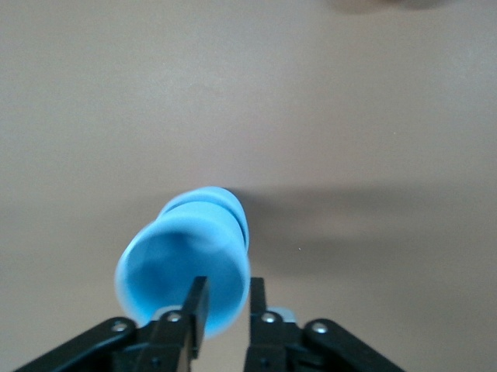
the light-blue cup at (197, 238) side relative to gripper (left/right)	left
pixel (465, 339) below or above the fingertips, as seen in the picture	below
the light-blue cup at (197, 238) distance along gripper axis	10.1 centimetres
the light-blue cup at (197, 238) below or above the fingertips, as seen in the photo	above
